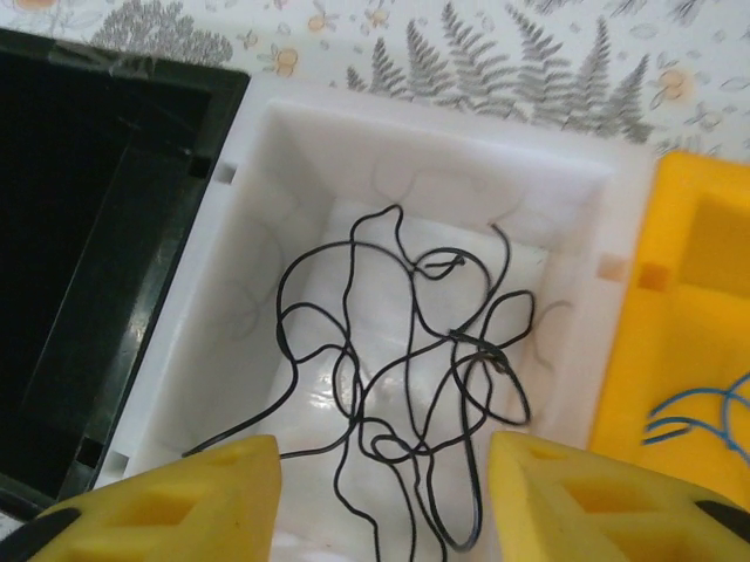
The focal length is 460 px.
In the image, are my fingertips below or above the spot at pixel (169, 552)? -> In the image, the fingertips are above the spot at pixel (169, 552).
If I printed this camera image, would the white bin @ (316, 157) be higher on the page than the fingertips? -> Yes.
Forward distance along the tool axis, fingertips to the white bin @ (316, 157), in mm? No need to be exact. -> Looks like 99 millimeters.
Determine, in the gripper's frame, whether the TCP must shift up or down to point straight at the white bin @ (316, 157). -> Go up.
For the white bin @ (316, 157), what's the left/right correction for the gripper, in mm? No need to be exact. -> Approximately 23 millimeters to the left.
